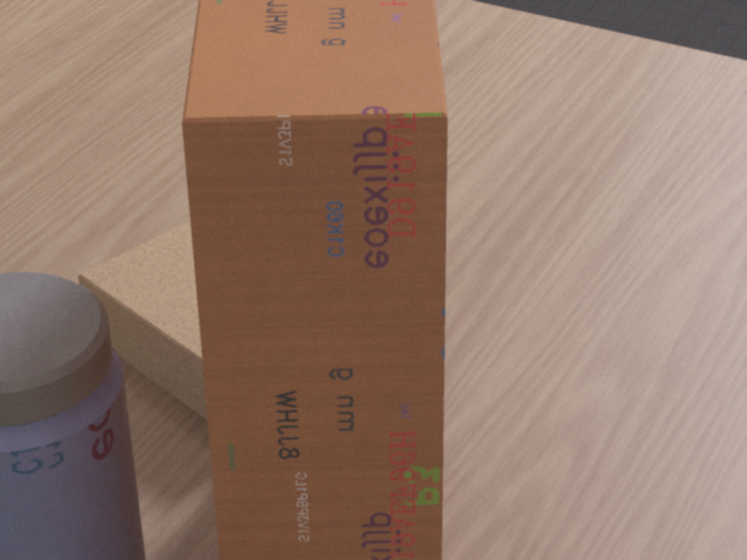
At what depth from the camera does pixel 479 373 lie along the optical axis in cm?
66.1

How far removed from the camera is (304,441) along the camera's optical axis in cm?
41.5

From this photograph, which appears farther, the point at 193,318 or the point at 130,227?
the point at 130,227

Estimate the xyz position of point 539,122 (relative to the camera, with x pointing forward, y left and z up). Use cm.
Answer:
(81.4, -7.7, 7.3)

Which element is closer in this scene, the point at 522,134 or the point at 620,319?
the point at 620,319

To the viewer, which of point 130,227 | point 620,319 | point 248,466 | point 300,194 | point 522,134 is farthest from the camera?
point 522,134

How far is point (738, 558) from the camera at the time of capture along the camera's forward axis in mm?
579

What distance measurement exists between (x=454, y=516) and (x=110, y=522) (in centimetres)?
14.0

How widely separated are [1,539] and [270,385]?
124 millimetres

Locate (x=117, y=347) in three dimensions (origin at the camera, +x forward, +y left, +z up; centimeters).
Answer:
(67.0, 9.8, -2.6)

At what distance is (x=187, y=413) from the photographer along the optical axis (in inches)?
25.37

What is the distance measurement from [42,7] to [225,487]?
0.550 metres

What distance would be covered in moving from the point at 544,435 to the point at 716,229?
0.513 ft

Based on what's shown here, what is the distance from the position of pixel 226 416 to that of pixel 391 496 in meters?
0.046

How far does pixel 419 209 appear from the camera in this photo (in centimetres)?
37.9

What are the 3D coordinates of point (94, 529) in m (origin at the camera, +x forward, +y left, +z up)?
(0.497, 0.079, -0.071)

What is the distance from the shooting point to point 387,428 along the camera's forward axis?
16.28 inches

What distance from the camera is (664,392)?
0.651m

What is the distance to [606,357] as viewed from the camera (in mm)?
669

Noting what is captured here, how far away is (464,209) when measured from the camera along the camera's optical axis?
2.475ft

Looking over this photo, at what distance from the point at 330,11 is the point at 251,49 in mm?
25

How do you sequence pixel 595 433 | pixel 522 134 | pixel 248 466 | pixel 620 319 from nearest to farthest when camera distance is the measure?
1. pixel 248 466
2. pixel 595 433
3. pixel 620 319
4. pixel 522 134
